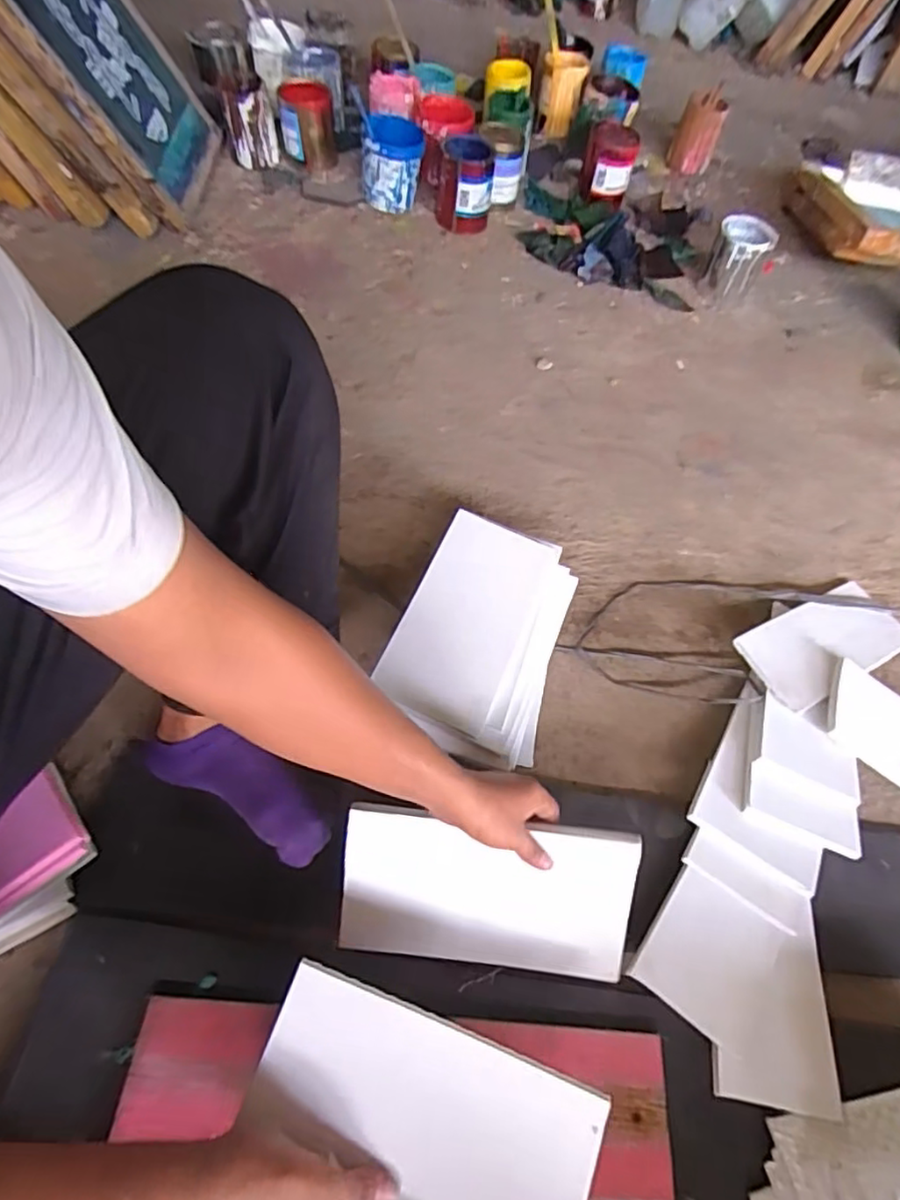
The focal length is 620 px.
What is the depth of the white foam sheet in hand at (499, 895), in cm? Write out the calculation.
Endpoints: (344, 872), (631, 911)
True span: about 28.6 cm
Apparent span = sqrt((631 - 344)^2 + (911 - 872)^2) = 290 px
Depth = focal length * true span / apparent span = 620 * 28.6 / 290 = 61.1 cm
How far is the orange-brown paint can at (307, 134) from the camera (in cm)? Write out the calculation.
Endpoints: (302, 79), (313, 176)
True span: about 20.5 cm
Apparent span = sqrt((313 - 302)^2 + (176 - 79)^2) = 98 px
Depth = focal length * true span / apparent span = 620 * 20.5 / 98 = 129.7 cm
